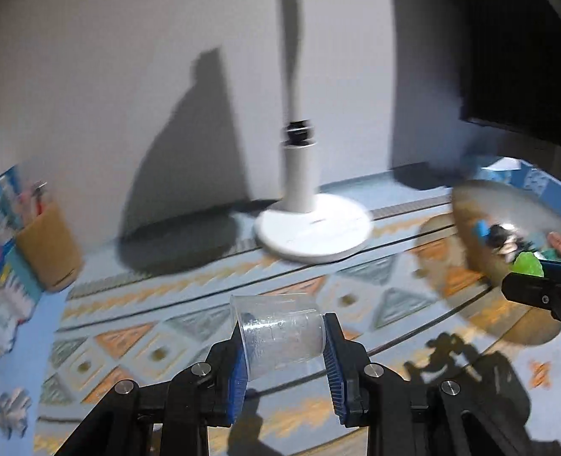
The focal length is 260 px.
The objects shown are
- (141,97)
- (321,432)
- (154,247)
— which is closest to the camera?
(321,432)

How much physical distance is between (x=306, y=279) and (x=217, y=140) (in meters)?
0.239

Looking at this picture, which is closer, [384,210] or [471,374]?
[471,374]

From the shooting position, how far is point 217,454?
13.0 centimetres

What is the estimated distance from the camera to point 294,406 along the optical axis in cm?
16.4

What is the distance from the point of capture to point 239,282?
0.289 metres

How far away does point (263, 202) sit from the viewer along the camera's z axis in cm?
43.1

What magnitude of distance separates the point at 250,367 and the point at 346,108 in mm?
406

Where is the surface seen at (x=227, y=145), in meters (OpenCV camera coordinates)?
(-0.079, -0.125, 0.373)

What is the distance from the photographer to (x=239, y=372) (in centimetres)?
8.2

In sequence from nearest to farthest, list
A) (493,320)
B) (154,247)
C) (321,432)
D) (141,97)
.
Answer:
(321,432) → (493,320) → (141,97) → (154,247)

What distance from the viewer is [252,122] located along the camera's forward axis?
365 mm

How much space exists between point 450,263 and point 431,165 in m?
0.306

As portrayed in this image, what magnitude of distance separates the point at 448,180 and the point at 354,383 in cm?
56.9

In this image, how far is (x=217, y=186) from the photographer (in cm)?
40.2

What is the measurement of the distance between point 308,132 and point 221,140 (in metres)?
0.131

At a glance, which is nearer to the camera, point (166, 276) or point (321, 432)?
point (321, 432)

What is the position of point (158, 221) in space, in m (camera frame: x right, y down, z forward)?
(-0.201, -0.014, 0.397)

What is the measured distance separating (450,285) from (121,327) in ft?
1.250

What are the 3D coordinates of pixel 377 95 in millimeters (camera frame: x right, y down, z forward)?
(166, -234, 388)

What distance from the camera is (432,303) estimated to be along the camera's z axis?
0.760 feet

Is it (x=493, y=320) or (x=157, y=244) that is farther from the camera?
(x=157, y=244)

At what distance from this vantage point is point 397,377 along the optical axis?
0.067m
